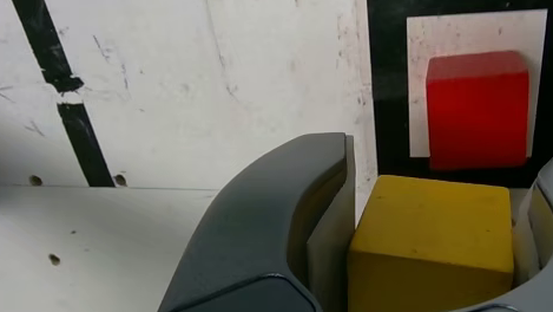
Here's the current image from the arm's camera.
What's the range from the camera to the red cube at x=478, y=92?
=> 19 centimeters
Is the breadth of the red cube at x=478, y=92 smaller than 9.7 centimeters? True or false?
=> true
